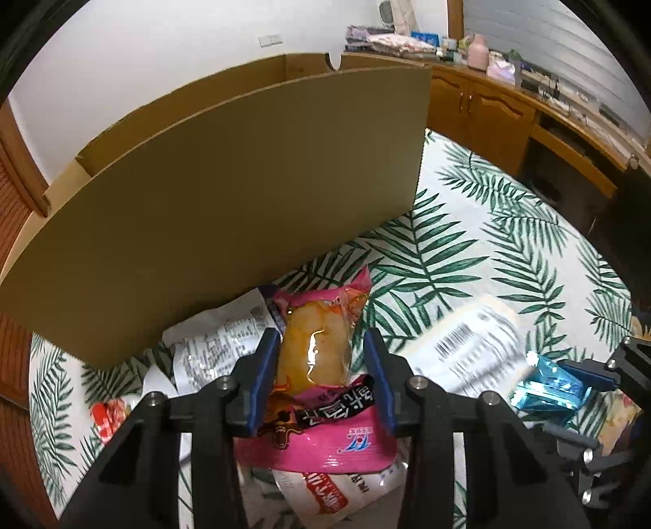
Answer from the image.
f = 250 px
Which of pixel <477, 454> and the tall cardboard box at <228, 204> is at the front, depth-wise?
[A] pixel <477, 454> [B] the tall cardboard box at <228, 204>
[A]
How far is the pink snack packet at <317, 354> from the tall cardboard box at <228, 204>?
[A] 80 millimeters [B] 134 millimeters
[A]
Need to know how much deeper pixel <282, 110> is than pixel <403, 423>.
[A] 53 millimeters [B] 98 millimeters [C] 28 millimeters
[C]
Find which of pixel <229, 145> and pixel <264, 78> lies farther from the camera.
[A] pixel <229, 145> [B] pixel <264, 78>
[B]
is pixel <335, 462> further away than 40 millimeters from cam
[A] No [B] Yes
[B]
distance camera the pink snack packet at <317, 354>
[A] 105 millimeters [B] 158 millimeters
[A]
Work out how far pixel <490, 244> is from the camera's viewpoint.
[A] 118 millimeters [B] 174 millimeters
[B]
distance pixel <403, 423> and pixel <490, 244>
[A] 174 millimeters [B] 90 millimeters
[A]
